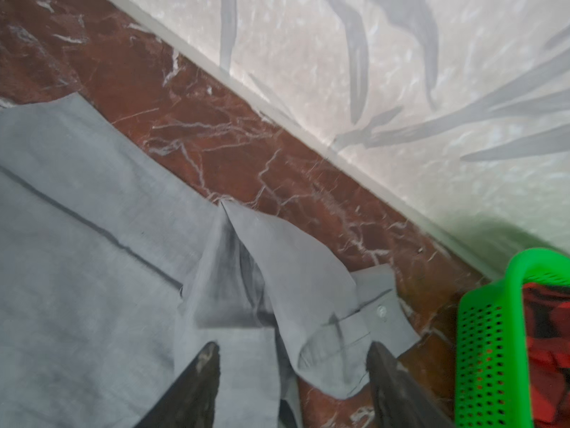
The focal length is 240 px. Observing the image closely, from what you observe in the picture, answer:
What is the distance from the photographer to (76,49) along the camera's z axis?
0.312 metres

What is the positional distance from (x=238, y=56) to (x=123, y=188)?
229mm

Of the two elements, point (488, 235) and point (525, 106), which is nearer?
point (525, 106)

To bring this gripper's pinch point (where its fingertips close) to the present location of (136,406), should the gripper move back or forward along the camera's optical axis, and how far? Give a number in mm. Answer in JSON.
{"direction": "forward", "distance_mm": 113}

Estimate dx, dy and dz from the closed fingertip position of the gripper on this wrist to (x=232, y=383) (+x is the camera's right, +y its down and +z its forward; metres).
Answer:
(-0.045, 0.083, 0.110)

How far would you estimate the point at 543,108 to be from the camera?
0.215 metres

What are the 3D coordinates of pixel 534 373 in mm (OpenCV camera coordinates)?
(271, 162, 252)

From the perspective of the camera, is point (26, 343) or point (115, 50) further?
point (115, 50)

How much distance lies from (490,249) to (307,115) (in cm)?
33.6

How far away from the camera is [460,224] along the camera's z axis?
1.165ft

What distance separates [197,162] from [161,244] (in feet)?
0.329

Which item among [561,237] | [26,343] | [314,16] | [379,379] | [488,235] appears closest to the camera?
[379,379]

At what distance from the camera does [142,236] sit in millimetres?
254

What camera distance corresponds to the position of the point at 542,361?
26.4cm

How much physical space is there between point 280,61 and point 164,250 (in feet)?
0.860

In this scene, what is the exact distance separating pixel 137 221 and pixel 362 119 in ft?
0.957

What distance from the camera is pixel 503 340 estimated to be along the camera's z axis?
0.732 feet

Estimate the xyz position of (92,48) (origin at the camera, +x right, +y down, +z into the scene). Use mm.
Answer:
(-248, -200, 318)

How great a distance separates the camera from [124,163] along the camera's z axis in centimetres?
27.6

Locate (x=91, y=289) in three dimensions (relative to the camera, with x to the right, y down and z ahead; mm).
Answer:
(-180, 66, 228)

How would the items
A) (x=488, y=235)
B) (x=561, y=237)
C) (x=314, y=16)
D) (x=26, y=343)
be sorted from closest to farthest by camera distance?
(x=26, y=343) < (x=314, y=16) < (x=561, y=237) < (x=488, y=235)

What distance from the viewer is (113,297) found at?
0.230 m

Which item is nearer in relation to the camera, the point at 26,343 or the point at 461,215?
the point at 26,343

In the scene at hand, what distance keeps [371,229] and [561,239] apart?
23.2 centimetres

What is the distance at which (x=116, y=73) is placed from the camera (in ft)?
1.029

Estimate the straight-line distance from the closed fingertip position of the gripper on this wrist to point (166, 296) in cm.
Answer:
18.9

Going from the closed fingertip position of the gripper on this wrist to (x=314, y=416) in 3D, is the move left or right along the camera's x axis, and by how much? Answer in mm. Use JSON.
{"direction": "right", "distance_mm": 28}
